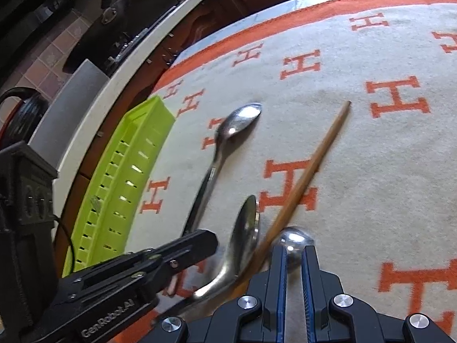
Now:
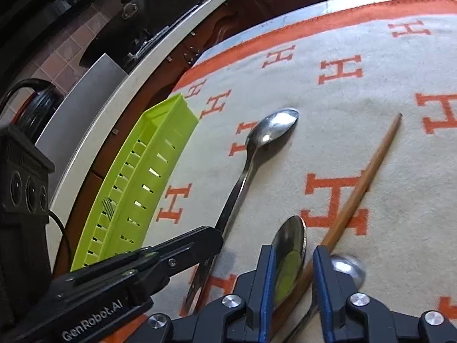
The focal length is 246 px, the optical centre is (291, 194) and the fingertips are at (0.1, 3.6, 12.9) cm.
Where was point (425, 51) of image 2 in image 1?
[380, 42]
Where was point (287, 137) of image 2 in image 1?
[250, 129]
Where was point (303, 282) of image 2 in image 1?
[261, 253]
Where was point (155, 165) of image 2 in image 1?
[137, 162]
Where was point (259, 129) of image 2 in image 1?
[226, 123]
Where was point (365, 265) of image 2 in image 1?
[314, 236]
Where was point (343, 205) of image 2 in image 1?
[295, 185]
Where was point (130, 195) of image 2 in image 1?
[116, 191]
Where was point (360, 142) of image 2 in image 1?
[313, 129]
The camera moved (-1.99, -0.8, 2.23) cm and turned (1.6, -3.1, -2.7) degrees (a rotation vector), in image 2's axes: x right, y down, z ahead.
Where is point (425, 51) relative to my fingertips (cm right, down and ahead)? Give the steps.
Match in image 1: (380, 42)
Lens distortion: too large to triangulate
Depth ≈ 18.4 cm
Right of the camera ≈ 13.0 cm
Down from the camera ≈ -13.9 cm
Offset = (right, down, depth) − fingertips = (13.0, -13.9, 18.4) − (0.1, 3.6, 12.9) = (12.9, -17.5, 5.5) cm
If I closed now, would that point be between the fingertips? no
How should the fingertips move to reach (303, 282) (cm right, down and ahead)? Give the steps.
Match in image 1: (261, 253)
Lens distortion: small
Without the rotation = (261, 253) rotated by (-1.6, 3.1, 2.7) degrees = (271, 259)
Disparity in x = 271 − 303 = -32 px
Pixels from centre = 271 − 291 = -20 px
Depth = (focal length × move right − pixels from centre × move ahead) ÷ disparity = (246 × (-1.99) − (-20) × 2.23) ÷ (-32) = (-489.54 − (-44.6)) ÷ (-32) = -444.94 ÷ (-32) = 13.9 cm
Right of the camera ≈ 0.7 cm
Down from the camera ≈ 5.2 cm
Offset = (right, down, depth) − fingertips = (0.7, 5.2, 13.9) − (0.1, 3.6, 12.9) = (0.6, 1.6, 1.0) cm
If I closed now, would that point be between the fingertips? maybe
